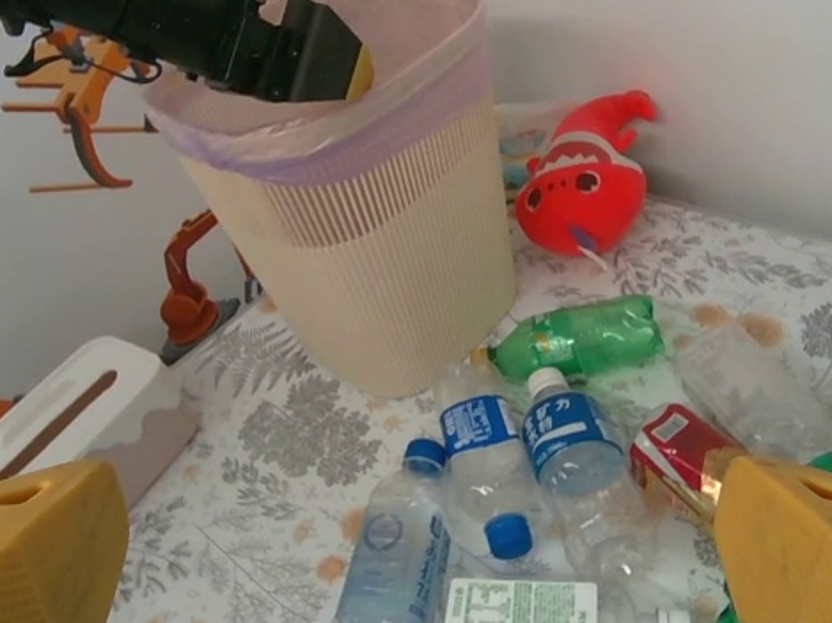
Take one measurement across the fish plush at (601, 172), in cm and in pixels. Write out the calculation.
Physical size: about 11.9 cm
Edges: (530, 163), (644, 178)
Size in pixels = sqrt((644 - 530)^2 + (178 - 163)^2) = 115 px
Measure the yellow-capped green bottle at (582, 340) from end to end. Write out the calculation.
Physical size: about 13.9 cm
Edges: (491, 358), (656, 326)
Size in pixels = sqrt((656 - 491)^2 + (358 - 326)^2) = 168 px
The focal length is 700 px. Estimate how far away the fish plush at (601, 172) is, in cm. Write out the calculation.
Distance = focal length * physical size / size in pixels = 700 * 11.9 / 115 = 72.4 cm
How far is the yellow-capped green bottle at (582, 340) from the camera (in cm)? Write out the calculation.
Distance = focal length * physical size / size in pixels = 700 * 13.9 / 168 = 57.9 cm
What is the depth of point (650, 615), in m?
0.411
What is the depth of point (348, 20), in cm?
61.9
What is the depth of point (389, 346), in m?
0.593
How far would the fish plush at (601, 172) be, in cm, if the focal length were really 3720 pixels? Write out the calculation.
Distance = focal length * physical size / size in pixels = 3720 * 11.9 / 115 = 384.9 cm
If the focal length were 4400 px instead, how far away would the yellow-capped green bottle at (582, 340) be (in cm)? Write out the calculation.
Distance = focal length * physical size / size in pixels = 4400 * 13.9 / 168 = 364.0 cm
